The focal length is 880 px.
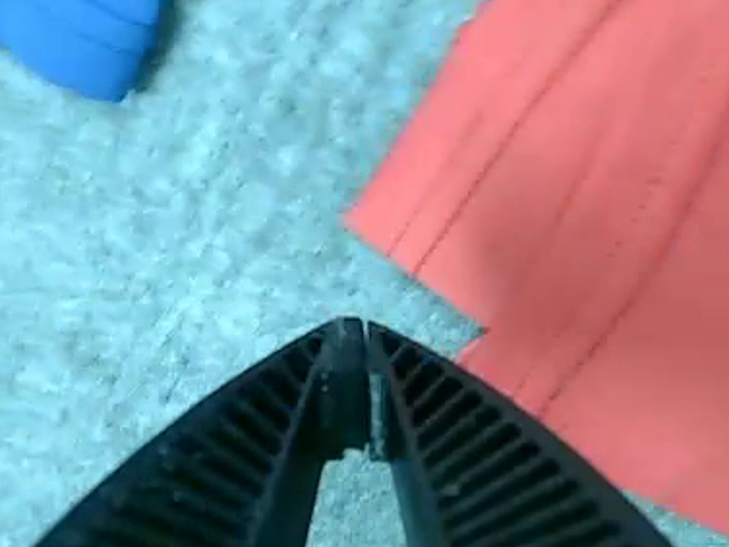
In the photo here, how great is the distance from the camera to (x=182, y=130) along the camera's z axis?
0.176 meters

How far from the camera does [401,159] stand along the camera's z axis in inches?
6.86

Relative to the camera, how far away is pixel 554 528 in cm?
8.7

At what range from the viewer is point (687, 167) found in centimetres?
17.0

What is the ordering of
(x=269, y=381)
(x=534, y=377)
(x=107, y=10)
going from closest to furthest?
(x=269, y=381) → (x=107, y=10) → (x=534, y=377)

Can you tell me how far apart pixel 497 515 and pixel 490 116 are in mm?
98

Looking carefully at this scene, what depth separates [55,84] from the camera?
0.173 metres

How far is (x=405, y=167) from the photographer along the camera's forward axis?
6.87 inches

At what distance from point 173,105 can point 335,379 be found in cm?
7.9

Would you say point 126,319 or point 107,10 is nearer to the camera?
point 107,10

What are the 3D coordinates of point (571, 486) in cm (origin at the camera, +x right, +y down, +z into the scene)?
(2.1, 2.2, 9.2)

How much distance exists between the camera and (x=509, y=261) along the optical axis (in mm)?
181

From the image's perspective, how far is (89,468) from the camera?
0.207 m

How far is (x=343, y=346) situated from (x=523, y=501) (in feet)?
0.139

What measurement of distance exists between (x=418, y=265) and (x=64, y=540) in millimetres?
104

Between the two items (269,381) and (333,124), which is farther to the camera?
(333,124)

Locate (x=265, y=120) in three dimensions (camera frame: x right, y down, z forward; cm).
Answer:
(-2.0, -3.0, 17.4)

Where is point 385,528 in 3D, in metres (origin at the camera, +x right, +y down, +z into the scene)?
(0.005, 0.059, 0.210)

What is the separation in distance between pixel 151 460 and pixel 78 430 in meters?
0.112

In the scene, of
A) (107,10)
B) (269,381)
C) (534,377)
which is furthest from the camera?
(534,377)

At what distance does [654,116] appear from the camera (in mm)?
167

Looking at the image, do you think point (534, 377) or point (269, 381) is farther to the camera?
point (534, 377)
